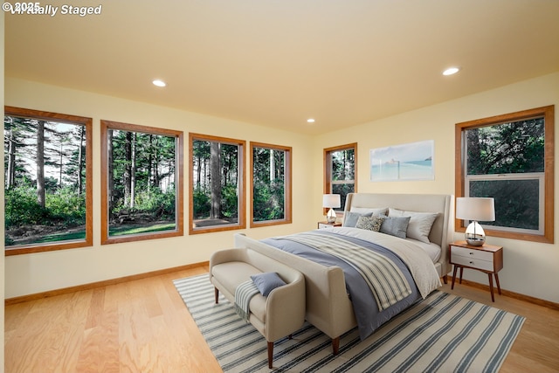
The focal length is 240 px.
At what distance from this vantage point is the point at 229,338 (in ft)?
6.97

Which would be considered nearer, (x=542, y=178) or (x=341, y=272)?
(x=341, y=272)

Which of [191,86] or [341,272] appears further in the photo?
[191,86]

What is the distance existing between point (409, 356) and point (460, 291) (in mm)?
1761

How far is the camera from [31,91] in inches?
111

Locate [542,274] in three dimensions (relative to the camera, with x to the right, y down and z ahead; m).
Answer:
(3.02, 1.01, 2.71)

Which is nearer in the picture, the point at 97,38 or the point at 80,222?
the point at 97,38

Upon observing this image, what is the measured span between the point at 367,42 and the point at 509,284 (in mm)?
3358

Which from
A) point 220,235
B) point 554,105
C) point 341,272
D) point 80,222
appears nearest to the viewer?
point 341,272

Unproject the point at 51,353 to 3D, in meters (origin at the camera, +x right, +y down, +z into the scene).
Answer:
(-1.88, 1.37, 1.95)

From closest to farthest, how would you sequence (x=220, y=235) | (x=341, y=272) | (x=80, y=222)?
1. (x=341, y=272)
2. (x=80, y=222)
3. (x=220, y=235)

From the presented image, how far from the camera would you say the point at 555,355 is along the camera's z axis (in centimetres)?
188

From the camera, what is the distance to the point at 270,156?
5.13 meters

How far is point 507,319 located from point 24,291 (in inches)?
210

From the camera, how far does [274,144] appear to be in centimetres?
500

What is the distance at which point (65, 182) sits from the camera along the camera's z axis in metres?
3.15

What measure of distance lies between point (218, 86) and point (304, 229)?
3699 millimetres

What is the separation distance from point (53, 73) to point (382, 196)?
4.68 meters

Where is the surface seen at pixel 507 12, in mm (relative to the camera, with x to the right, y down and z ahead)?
(1633, -1247, 1695)

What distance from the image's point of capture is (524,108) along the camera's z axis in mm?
2824

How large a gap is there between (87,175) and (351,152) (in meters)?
4.46

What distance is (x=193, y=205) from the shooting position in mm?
4039

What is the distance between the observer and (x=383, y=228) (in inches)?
130
